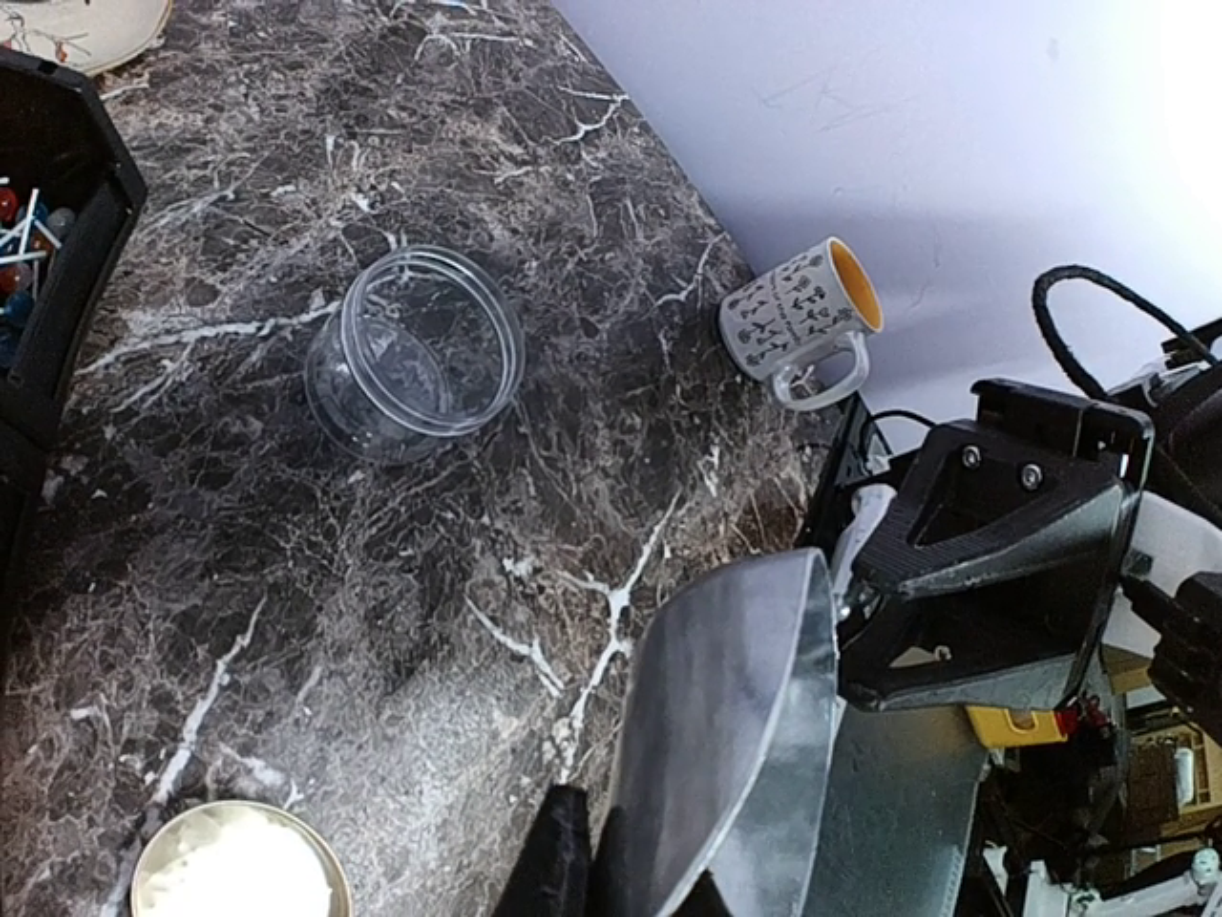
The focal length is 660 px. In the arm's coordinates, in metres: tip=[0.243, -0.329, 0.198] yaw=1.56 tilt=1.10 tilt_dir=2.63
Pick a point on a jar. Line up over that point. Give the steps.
Jar: pixel (413, 363)
Where the gripper would land: (610, 808)
Offset right in the picture: about 0.037 m (measured in the arm's xy plane; from this camera angle, the point appears left of the landing spot)
Offset up in the picture: about 0.198 m
Picture right, in the arm's axes = (cos(yaw), sin(yaw)) = (cos(1.56), sin(1.56)) = (0.011, 1.000)
Picture up, in the arm's axes = (-sin(yaw), cos(yaw)) = (-1.000, 0.011)
Move = offset right * picture right + offset up * picture up = 0.037 * (0.011, 1.000) + 0.198 * (-1.000, 0.011) = (-0.198, 0.039) m
Goal = tip + move = (0.243, -0.329) + (-0.198, 0.039) = (0.045, -0.290) m
Distance to move = sqrt((-0.198)^2 + 0.039^2) = 0.202 m
Lined up before moving (within 0.02 m)? 0.202 >= 0.02, so no
